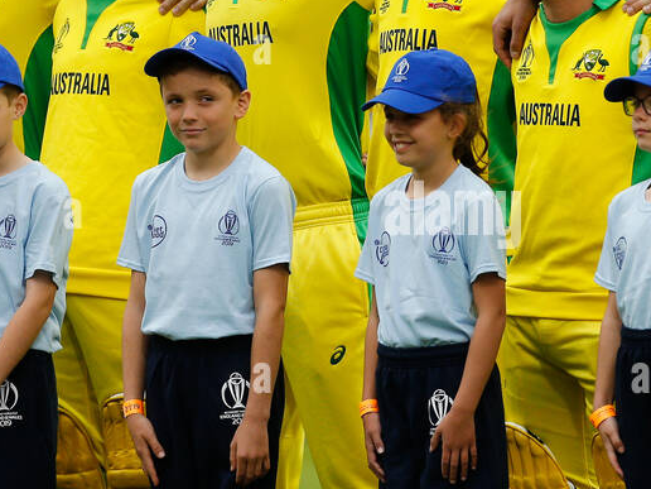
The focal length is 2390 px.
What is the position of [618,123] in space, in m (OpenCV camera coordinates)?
(0.93, -0.39, 7.60)

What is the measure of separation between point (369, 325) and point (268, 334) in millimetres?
397

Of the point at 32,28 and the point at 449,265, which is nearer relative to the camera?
the point at 449,265

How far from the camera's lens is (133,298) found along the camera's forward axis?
7306mm

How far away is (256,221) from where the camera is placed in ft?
23.6

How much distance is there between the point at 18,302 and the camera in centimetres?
741

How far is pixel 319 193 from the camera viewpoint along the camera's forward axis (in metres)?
8.00

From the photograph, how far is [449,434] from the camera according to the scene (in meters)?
7.04

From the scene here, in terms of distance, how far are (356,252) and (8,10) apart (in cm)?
152

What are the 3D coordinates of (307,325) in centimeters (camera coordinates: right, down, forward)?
(-6, 26, 786)

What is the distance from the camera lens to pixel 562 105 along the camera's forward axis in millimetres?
7582

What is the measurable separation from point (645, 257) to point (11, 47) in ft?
8.33

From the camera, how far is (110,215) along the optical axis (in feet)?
26.4

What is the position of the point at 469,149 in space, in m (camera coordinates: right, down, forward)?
(0.45, -0.30, 7.50)

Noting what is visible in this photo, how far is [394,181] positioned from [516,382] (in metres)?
0.76

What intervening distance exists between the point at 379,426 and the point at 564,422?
2.46 ft

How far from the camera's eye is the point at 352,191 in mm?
8064

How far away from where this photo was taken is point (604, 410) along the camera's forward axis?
7.10 m

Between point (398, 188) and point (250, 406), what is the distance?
2.76 ft
